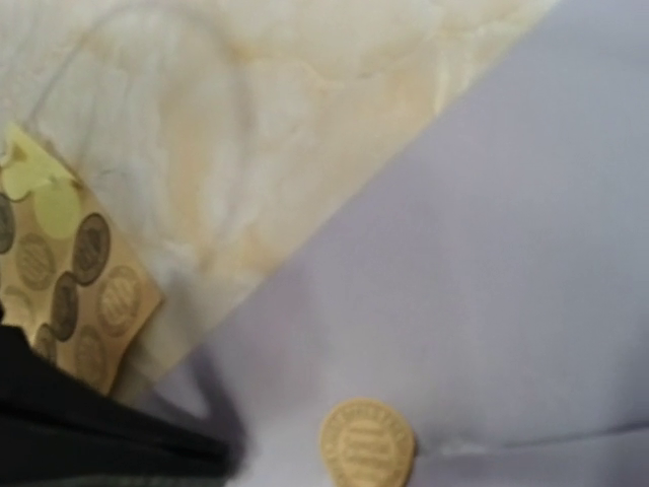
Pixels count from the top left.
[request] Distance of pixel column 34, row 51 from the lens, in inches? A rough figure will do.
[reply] Maybe 9 in.
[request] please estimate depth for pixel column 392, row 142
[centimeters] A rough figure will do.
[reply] 12 cm from the camera.
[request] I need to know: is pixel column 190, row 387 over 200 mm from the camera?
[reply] Nope
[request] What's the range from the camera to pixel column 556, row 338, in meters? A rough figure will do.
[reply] I'd say 0.09 m.
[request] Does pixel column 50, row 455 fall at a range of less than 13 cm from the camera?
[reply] Yep
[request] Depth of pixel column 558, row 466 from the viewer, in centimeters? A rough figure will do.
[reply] Around 9 cm.
